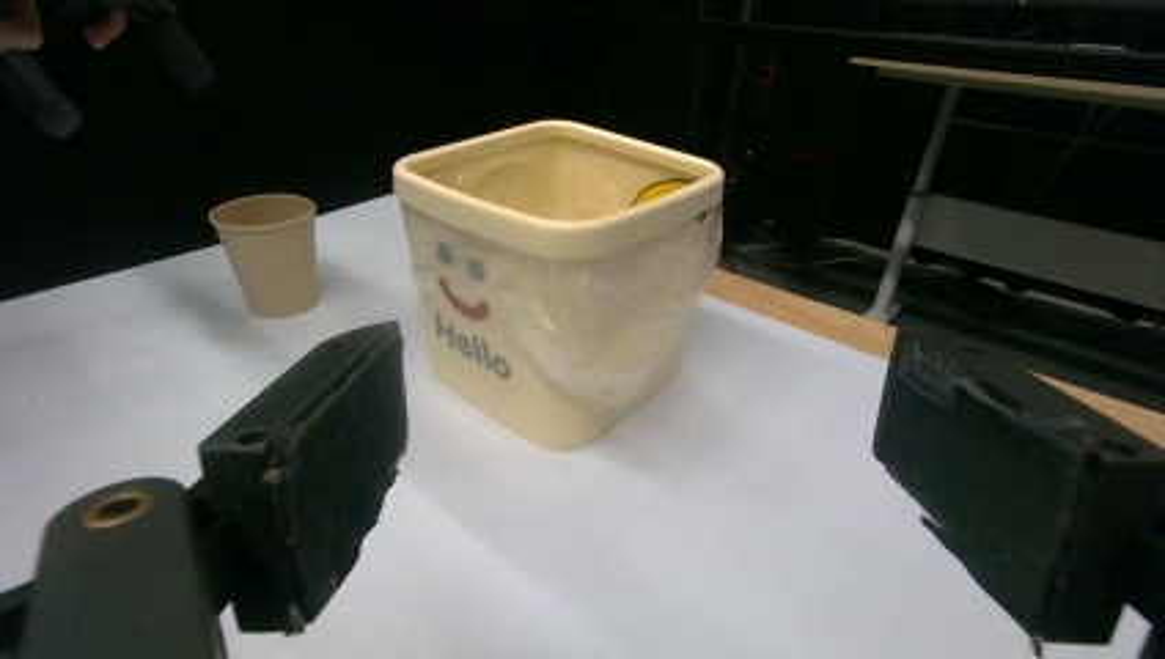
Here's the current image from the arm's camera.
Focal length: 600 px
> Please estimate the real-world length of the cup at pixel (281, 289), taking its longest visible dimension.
0.102 meters
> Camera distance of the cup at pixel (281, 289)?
0.470 meters
